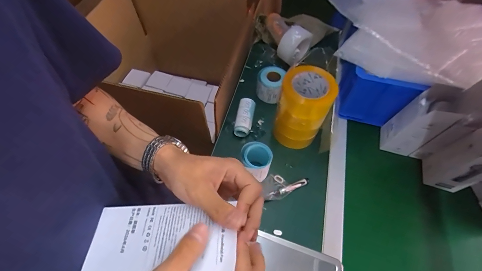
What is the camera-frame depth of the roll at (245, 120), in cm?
65.9
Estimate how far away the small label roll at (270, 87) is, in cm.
71.0
